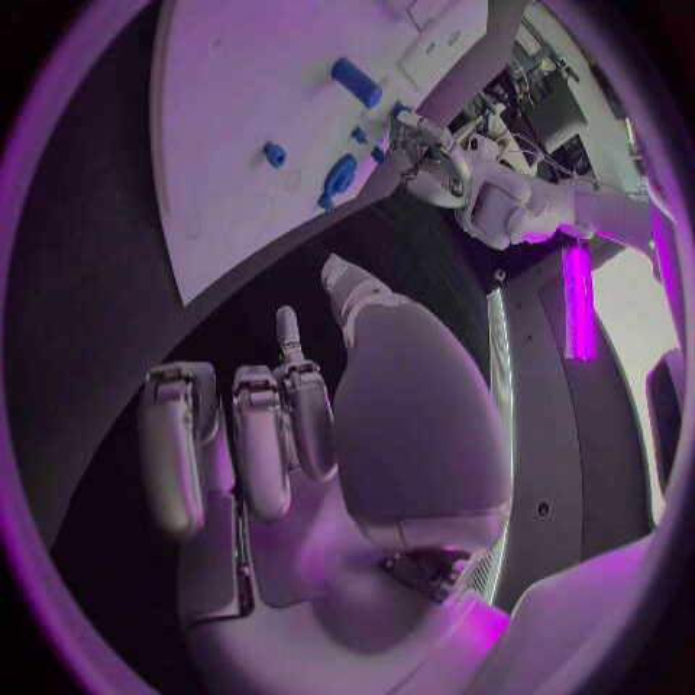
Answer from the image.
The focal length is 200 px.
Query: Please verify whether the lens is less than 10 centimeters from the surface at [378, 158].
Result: nope
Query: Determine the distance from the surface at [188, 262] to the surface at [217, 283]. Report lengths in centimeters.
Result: 8.4 centimeters
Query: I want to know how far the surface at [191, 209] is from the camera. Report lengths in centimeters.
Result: 10.1 centimeters
